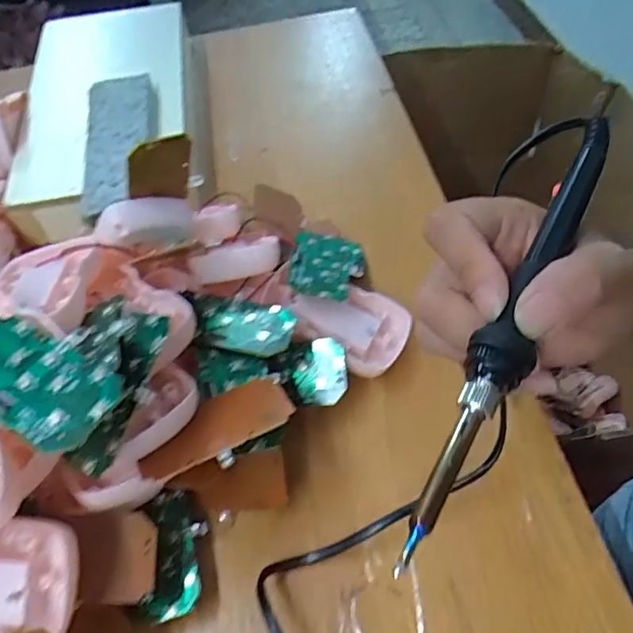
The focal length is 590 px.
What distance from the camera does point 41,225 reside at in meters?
0.444

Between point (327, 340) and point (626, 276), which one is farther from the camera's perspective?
point (327, 340)

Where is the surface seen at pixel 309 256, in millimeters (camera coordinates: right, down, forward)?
(-4, -38, 377)

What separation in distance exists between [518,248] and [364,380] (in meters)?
0.139

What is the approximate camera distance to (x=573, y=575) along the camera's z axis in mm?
296

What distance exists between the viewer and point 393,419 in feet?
1.134

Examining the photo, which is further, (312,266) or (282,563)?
(312,266)

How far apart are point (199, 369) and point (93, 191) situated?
173mm

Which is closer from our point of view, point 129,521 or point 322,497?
point 129,521

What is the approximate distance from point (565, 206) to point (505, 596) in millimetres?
188

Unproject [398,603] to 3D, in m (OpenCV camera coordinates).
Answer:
(0.040, 0.141, 0.292)

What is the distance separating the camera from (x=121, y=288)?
0.337 meters

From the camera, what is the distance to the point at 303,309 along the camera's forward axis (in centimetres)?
36.0

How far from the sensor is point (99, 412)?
220mm

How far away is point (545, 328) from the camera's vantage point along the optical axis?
0.661 feet

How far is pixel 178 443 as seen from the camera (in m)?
0.276

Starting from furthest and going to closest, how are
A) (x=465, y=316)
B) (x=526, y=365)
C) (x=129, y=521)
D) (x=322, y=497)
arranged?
(x=322, y=497) > (x=129, y=521) > (x=465, y=316) > (x=526, y=365)

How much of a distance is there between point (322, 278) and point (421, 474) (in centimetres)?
12.9

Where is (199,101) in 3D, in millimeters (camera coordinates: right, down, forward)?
(-103, -190, 522)

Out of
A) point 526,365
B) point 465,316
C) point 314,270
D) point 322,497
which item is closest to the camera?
point 526,365

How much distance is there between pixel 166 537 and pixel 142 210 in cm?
17.5

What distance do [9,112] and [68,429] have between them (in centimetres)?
34.5

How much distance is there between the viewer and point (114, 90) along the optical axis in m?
0.462
